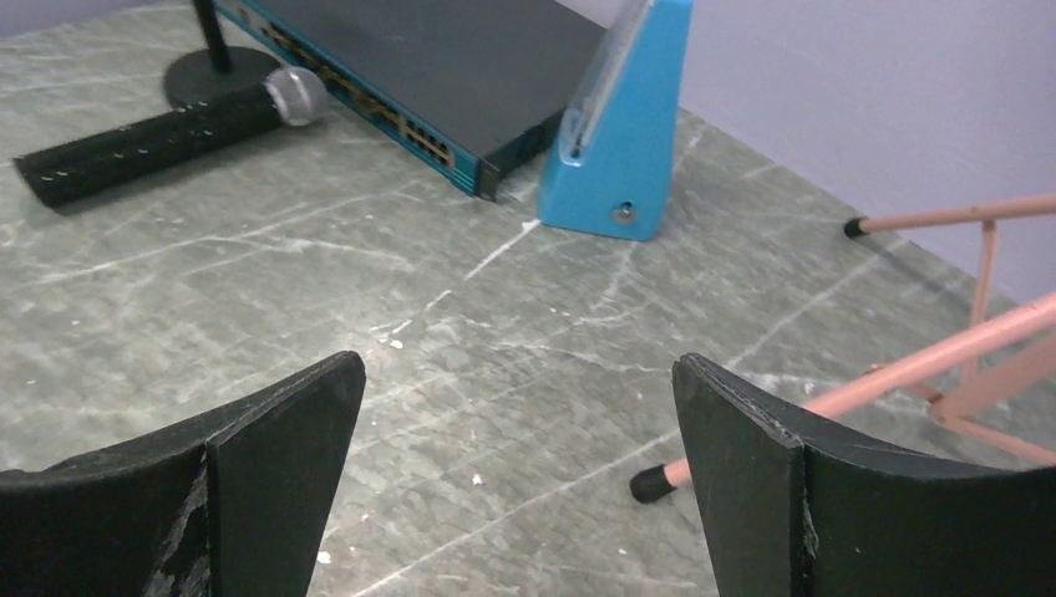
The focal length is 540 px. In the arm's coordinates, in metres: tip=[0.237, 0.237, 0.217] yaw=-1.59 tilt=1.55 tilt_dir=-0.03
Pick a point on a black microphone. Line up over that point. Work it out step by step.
Black microphone: pixel (79, 168)
Spot straight below the gripper: (477, 555)
Gap right in the image ≈ -0.320 m
Gap up in the image ≈ 0.249 m
Image right, in the arm's axes = (cos(yaw), sin(yaw)) = (cos(-1.59), sin(-1.59)) = (-0.019, -1.000)
Image up, in the arm's axes = (-sin(yaw), cos(yaw)) = (1.000, -0.019)
Move = gap right · image right + gap up · image up = -0.320 · (-0.019, -1.000) + 0.249 · (1.000, -0.019) = (0.255, 0.315) m
Goal = tip + move = (0.237, 0.237) + (0.255, 0.315) = (0.492, 0.552) m
Length of the move = √(0.255² + 0.315²) = 0.405 m
Lined up before the move (within 0.02 m)? 0.405 ≥ 0.02, so no
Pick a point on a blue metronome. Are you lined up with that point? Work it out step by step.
Blue metronome: pixel (610, 162)
Spot straight below the gripper: (477, 555)
Gap right in the image ≈ 0.083 m
Gap up in the image ≈ 0.274 m
Image right, in the arm's axes = (cos(yaw), sin(yaw)) = (cos(-1.59), sin(-1.59)) = (-0.019, -1.000)
Image up, in the arm's axes = (-sin(yaw), cos(yaw)) = (1.000, -0.019)
Move = gap right · image right + gap up · image up = 0.083 · (-0.019, -1.000) + 0.274 · (1.000, -0.019) = (0.272, -0.088) m
Goal = tip + move = (0.237, 0.237) + (0.272, -0.088) = (0.509, 0.149) m
Length of the move = √(0.272² + (-0.088)²) = 0.286 m
Lined up (within 0.02 m)? 0.286 ≥ 0.02, so no
